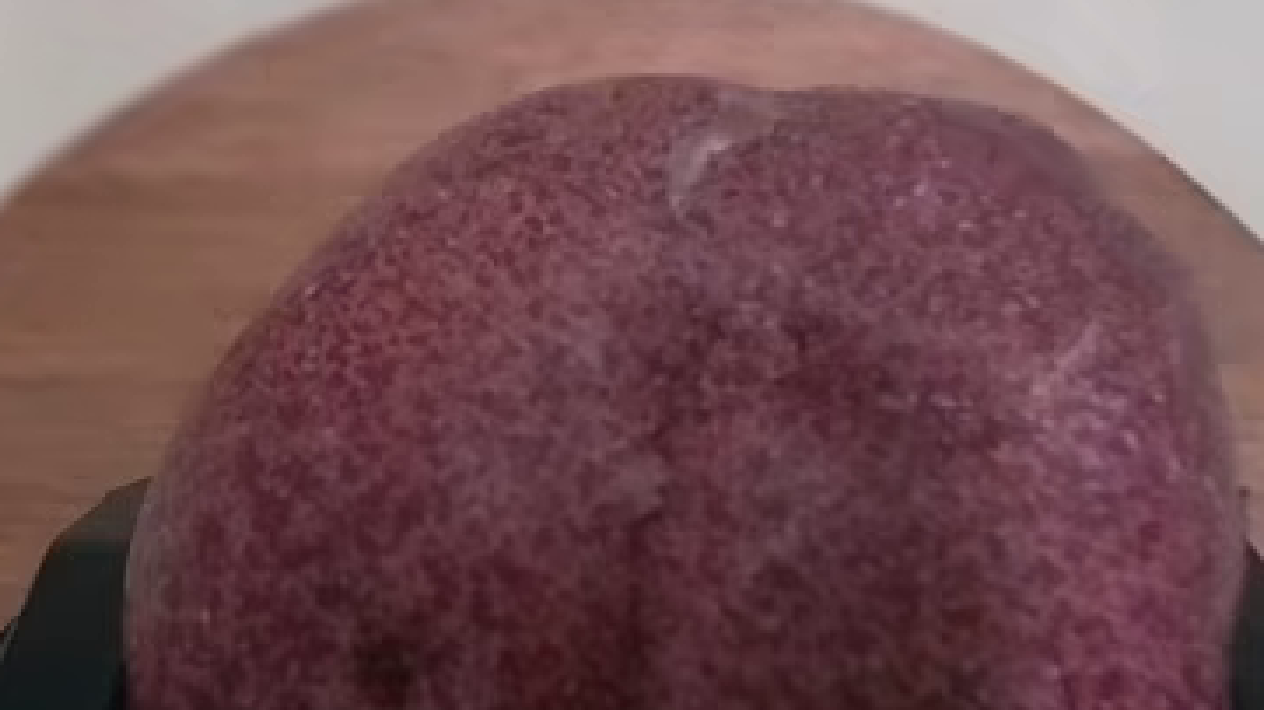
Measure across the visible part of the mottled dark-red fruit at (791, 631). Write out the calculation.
Real size ≈ 5.0 cm
Edge pixels: (126, 587), (1226, 661)
Apparent size = √((1226 − 126)² + (661 − 587)²) = 1102 px
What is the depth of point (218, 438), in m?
0.065
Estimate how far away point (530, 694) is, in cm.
5.7
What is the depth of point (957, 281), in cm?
6.1
